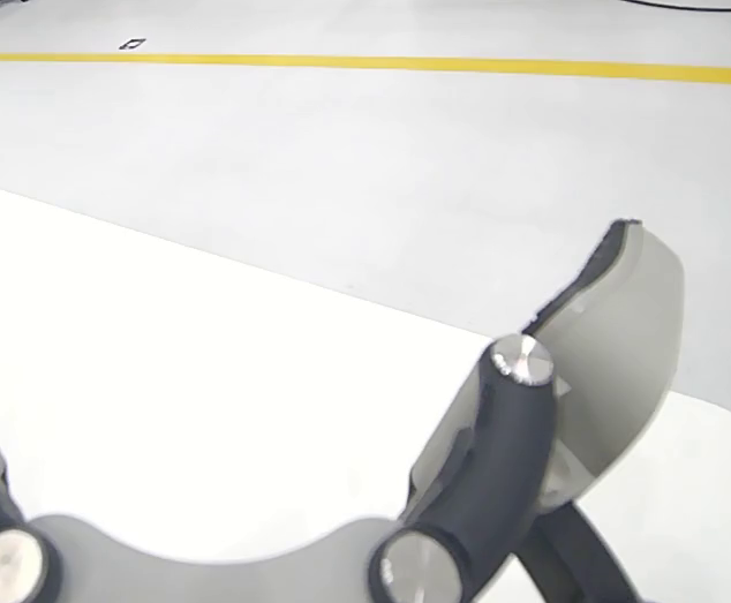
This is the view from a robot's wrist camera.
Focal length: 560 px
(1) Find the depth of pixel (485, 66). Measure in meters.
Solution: 1.752 m.
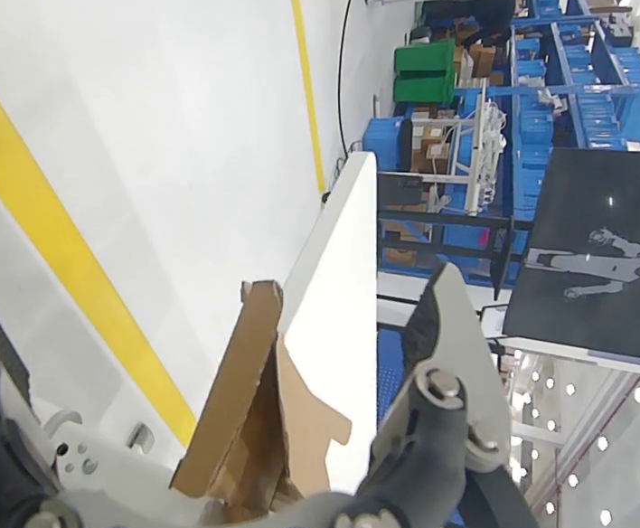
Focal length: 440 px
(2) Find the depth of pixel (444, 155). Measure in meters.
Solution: 3.738 m.
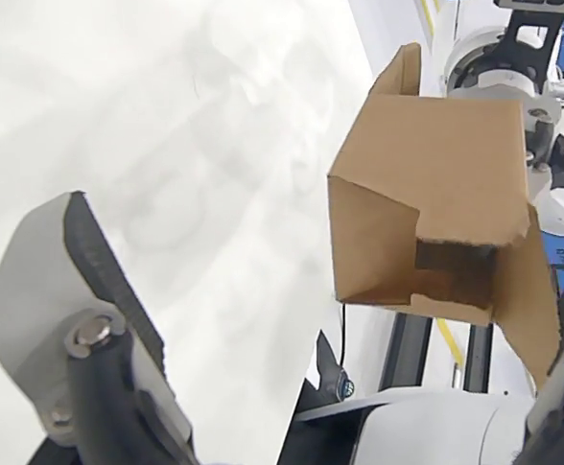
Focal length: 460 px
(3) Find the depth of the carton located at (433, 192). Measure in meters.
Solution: 0.176 m.
